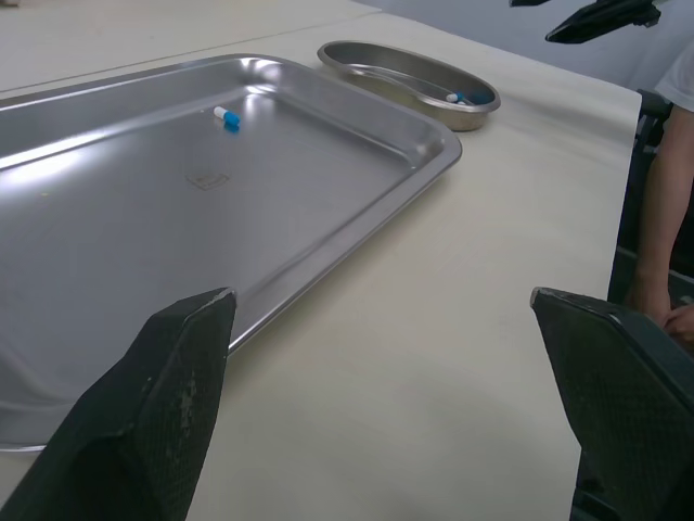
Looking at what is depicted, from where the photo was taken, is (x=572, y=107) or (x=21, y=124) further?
(x=572, y=107)

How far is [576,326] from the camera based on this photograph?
0.08m

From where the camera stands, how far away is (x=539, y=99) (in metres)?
0.48

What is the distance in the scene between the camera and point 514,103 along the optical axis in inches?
17.98

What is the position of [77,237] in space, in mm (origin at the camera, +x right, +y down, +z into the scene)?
(-129, -11, 200)

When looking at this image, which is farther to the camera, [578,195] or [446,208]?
[578,195]

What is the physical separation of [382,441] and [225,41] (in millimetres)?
444

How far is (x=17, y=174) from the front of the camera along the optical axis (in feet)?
0.74

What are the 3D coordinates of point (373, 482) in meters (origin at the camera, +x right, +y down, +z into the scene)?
(0.008, 0.073, 0.140)

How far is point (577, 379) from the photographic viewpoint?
8.3 centimetres

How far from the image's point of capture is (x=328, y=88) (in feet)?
1.12

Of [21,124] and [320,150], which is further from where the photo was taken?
[320,150]

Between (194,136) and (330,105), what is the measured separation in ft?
0.37

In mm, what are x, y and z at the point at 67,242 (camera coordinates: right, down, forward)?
(-131, -9, 195)

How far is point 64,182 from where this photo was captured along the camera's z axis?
227 mm

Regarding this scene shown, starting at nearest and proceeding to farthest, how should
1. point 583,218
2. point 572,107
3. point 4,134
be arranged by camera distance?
point 4,134 < point 583,218 < point 572,107

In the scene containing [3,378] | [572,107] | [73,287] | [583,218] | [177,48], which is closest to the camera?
[3,378]

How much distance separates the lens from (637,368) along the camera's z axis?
67 mm

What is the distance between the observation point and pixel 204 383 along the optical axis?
78mm

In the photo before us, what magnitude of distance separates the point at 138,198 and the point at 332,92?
180 mm

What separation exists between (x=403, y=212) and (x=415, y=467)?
155 millimetres

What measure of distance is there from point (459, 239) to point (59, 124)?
246 millimetres

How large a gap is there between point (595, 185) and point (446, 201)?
149mm
